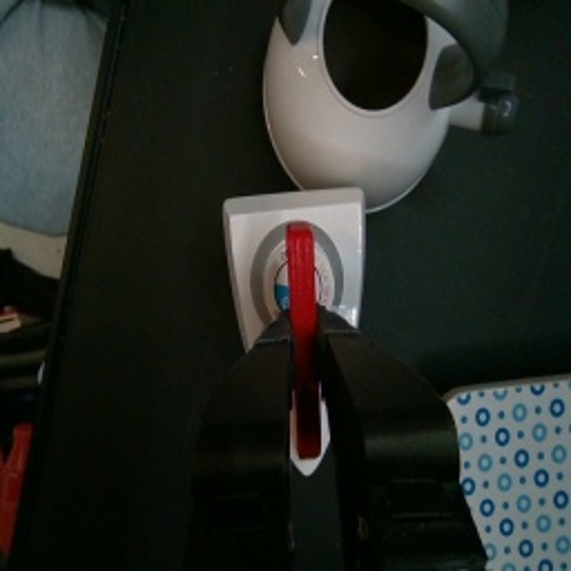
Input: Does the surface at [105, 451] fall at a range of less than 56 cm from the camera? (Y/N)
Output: Y
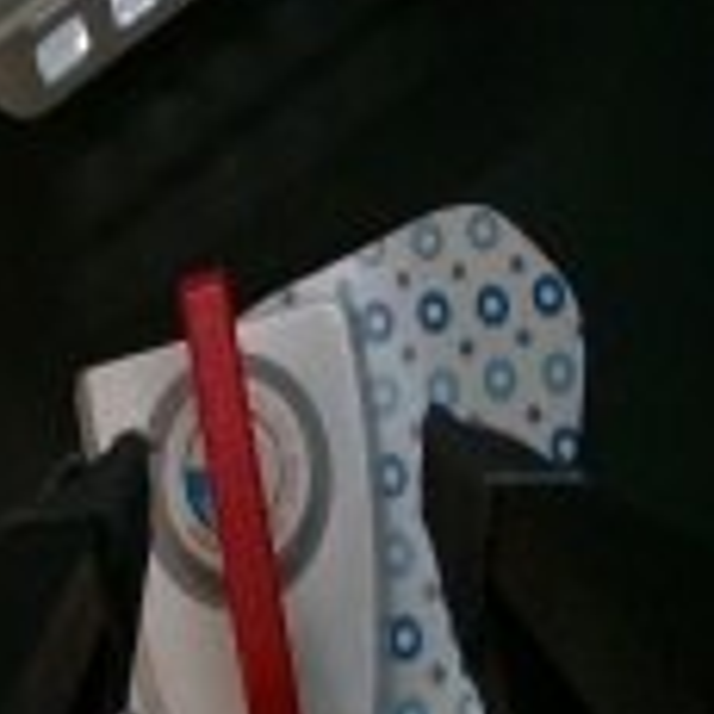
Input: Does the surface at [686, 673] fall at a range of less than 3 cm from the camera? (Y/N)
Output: N
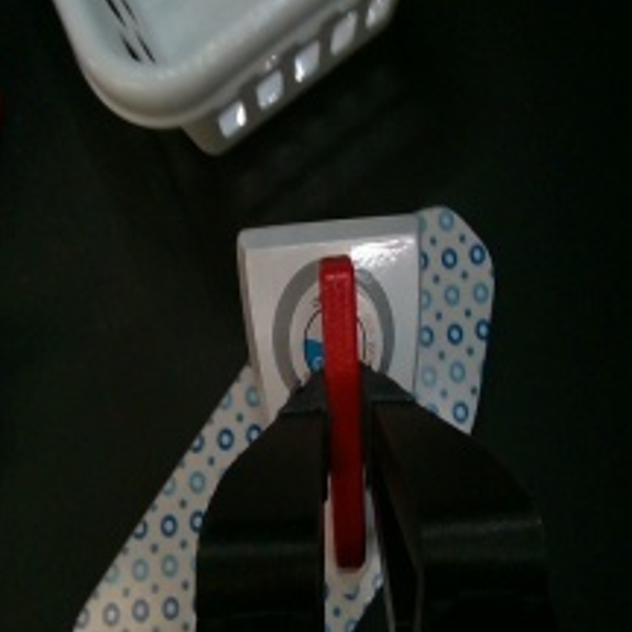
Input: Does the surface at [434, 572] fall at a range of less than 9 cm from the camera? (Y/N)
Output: Y
